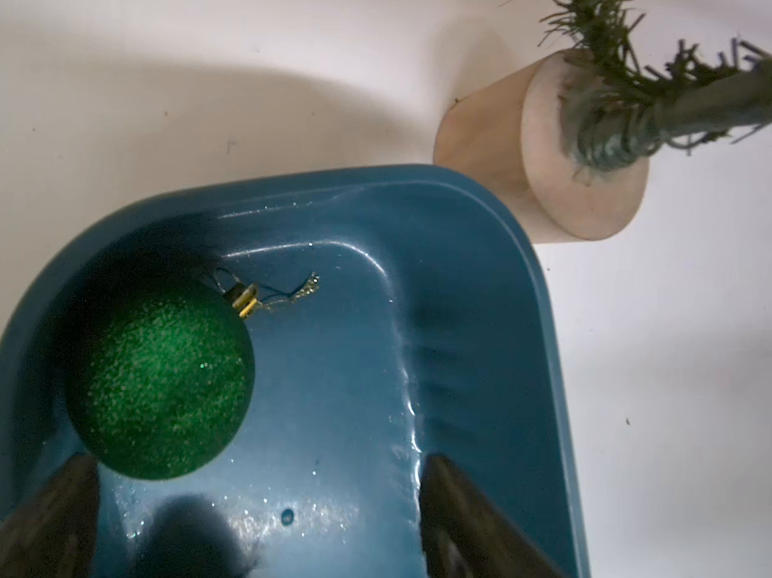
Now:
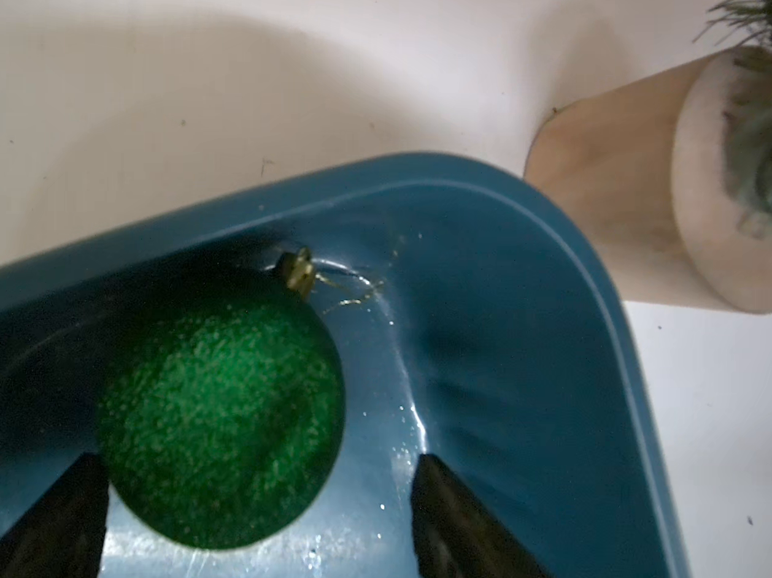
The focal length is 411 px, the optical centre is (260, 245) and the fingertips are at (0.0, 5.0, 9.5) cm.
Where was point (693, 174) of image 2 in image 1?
[537, 141]
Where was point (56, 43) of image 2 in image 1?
[66, 56]
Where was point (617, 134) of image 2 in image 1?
[490, 115]
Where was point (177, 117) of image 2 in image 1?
[160, 112]
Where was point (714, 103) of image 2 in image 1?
[551, 89]
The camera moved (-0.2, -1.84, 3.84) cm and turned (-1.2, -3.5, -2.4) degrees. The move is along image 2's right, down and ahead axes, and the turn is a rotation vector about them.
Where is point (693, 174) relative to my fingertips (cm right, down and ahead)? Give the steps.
In image 1: (537, 141)
Lens distortion: small
With the camera's turn undone = (537, 141) rotated by (1.2, 3.5, 2.4) degrees = (581, 140)
Parallax in x = 581 - 693 = -112 px
Pixels from centre = 581 - 260 = 321 px
Depth = (focal length · move right - pixels from centre · move ahead) / parallax = (411 · (-0.2) - 321 · 3.84) / (-112) = (-82.2 - 1232.64) / (-112) = -1314.84 / (-112) = 11.7 cm
Right of the camera = (x - centre x) · depth / focal length = (693 - 260) · 11.7 / 411 = 12.3 cm
Down from the camera = (y - centre y) · depth / focal length = (174 - 245) · 11.7 / 411 = -2.0 cm
Offset = (right, down, depth) - fingertips = (12.3, -2.0, 11.7) - (0.0, 5.0, 9.5) = (12.3, -7.0, 2.2) cm
Is that point where the fingertips would close? no
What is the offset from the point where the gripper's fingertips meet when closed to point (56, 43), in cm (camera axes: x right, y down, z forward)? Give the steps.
In image 1: (66, 56)
Lens distortion: small
With the camera's turn undone = (66, 56) rotated by (1.2, 3.5, 2.4) degrees = (102, 43)
Parallax in x = 102 - 56 = 46 px
Pixels from centre = 102 - 260 = -158 px
Depth = (focal length · move right - pixels from centre · move ahead) / parallax = (411 · (-0.2) - (-158) · 3.84) / 46 = (-82.2 - (-606.72)) / 46 = 524.52 / 46 = 11.4 cm
Right of the camera ≈ -5.7 cm
Down from the camera ≈ -5.3 cm
Offset = (right, down, depth) - fingertips = (-5.7, -5.3, 11.4) - (0.0, 5.0, 9.5) = (-5.7, -10.3, 1.9) cm
Is that point where the fingertips would close? no
